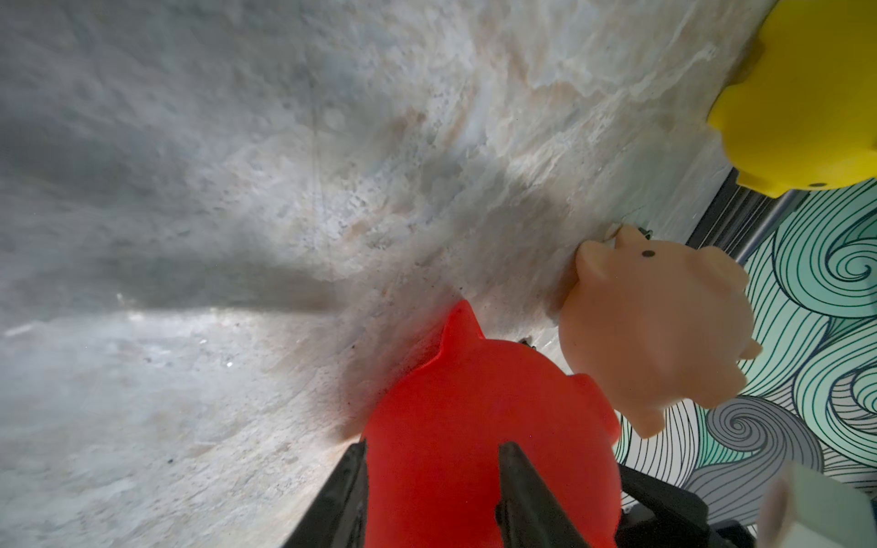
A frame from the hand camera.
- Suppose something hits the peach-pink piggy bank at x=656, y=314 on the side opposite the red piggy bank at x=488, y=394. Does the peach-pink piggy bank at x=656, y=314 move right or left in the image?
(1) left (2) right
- 1
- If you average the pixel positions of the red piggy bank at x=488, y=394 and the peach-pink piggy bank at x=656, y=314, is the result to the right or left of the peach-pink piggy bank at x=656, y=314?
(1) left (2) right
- 1
